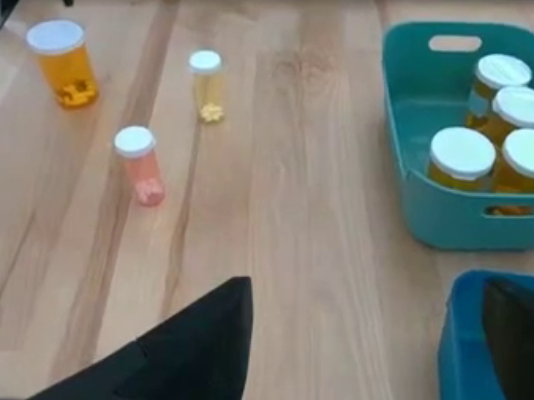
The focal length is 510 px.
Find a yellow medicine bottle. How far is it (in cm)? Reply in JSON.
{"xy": [501, 70], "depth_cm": 42.2}
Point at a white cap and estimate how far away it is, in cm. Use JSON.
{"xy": [533, 150], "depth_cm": 36.1}
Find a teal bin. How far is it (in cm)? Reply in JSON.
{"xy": [428, 76], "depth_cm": 48.1}
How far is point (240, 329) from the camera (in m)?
0.093
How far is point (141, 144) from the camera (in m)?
0.356
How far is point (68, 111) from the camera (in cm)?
46.6
